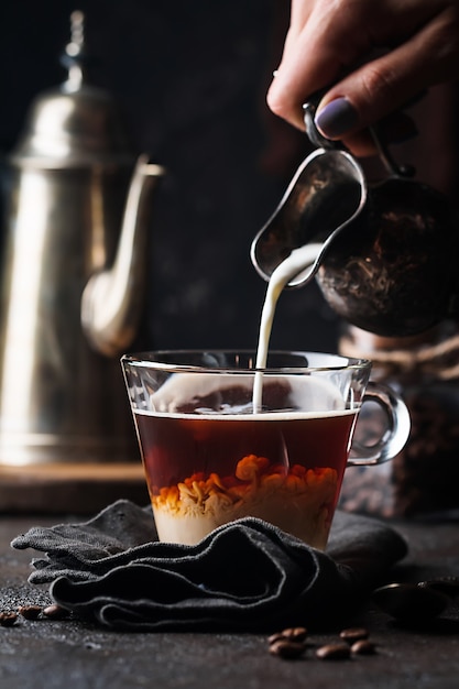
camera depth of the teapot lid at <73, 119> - 0.976 m.
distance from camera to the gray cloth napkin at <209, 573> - 0.635 m.
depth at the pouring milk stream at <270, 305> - 0.695 m.
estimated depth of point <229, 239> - 1.305 m.
